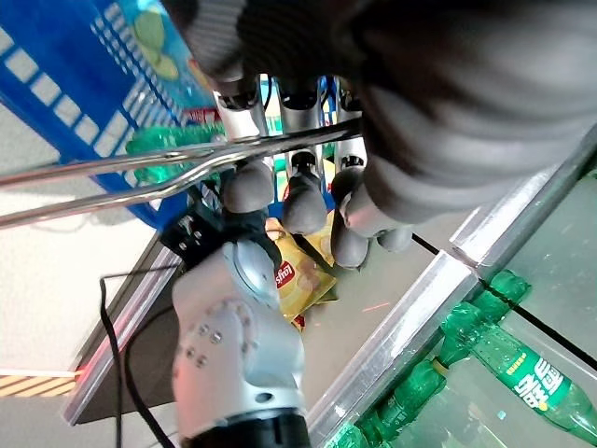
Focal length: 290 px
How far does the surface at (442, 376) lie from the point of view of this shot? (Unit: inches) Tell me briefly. That's 21.2 inches.
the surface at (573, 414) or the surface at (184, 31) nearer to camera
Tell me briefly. The surface at (184, 31) is closer.
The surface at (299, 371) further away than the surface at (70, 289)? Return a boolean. false
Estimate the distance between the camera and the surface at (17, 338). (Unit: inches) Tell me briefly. Roughly 24.6 inches.
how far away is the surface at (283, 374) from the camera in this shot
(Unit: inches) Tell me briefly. Estimated at 5.2 inches.
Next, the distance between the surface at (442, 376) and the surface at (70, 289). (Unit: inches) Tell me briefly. That's roughly 30.5 inches.
